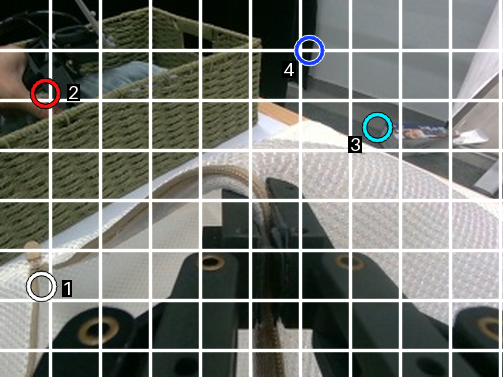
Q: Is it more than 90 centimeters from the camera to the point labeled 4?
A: yes
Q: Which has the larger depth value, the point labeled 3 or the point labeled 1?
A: the point labeled 3
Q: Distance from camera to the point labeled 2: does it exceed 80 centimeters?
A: no
